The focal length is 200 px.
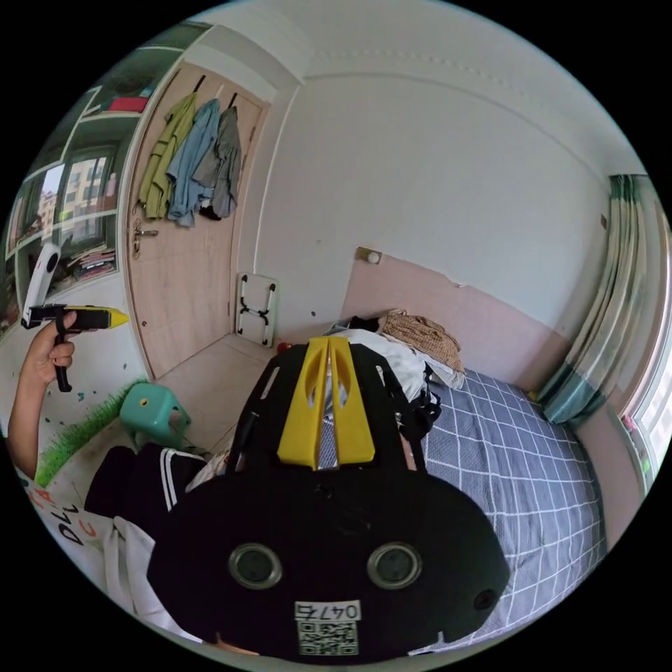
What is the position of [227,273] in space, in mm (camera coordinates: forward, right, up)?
(1768, -1120, 673)

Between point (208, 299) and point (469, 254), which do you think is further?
point (208, 299)

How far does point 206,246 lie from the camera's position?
137.5cm

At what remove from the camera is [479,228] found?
1.023m

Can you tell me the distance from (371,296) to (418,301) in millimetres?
372

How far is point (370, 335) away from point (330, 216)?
1027 mm

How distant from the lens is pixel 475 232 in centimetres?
104.7

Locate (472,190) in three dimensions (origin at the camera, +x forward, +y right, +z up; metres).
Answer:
(0.926, 0.937, 1.027)

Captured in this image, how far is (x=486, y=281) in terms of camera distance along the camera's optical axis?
3.757 ft

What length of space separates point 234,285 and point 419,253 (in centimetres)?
182.6

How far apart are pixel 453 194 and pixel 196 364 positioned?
2576mm

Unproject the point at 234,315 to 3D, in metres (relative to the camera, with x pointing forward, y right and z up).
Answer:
(2.081, -1.191, 0.275)

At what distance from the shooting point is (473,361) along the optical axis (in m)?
1.402

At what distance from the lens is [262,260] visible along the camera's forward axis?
1.723m

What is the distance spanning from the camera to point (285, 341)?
6.660ft

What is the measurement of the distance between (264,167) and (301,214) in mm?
661

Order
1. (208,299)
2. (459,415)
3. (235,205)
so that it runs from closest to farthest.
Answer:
(459,415) → (235,205) → (208,299)

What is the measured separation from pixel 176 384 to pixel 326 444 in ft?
5.013

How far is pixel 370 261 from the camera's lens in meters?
1.397

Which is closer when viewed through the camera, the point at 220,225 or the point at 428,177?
the point at 428,177

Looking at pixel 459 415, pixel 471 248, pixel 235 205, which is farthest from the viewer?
pixel 235 205

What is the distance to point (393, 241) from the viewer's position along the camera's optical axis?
4.221 feet
